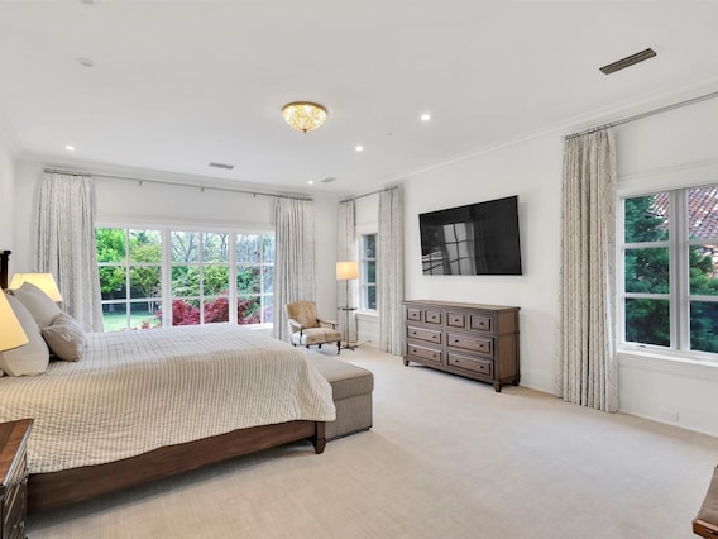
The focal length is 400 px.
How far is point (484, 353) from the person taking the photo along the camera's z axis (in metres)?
4.54

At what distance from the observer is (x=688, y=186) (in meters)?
3.42

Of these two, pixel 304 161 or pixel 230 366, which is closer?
pixel 230 366

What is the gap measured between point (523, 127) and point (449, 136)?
2.58 feet

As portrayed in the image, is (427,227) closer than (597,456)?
No

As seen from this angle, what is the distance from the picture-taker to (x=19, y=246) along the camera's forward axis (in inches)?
196

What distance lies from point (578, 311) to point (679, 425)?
1.21 m

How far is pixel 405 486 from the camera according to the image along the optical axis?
250 cm

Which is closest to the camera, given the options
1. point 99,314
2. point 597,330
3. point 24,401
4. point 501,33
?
point 24,401

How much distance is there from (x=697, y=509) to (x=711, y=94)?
3.06m

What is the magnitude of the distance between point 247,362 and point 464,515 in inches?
65.3

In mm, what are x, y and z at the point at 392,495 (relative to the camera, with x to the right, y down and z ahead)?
(202, 1369, 2403)

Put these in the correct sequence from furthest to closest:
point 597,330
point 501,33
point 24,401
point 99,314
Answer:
point 99,314 → point 597,330 → point 501,33 → point 24,401

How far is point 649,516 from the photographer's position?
2.19 metres

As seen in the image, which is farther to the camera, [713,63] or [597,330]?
[597,330]

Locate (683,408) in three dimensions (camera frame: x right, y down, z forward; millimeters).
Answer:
(2766, 1182, 3399)

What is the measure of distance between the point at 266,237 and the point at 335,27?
194 inches

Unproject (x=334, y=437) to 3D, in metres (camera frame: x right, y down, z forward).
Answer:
(-0.20, 1.36, 3.21)

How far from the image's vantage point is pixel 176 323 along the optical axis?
613 cm

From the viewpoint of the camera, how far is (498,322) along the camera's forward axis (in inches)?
175

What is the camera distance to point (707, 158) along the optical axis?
326cm

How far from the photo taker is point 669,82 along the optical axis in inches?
129

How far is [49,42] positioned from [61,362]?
210 centimetres
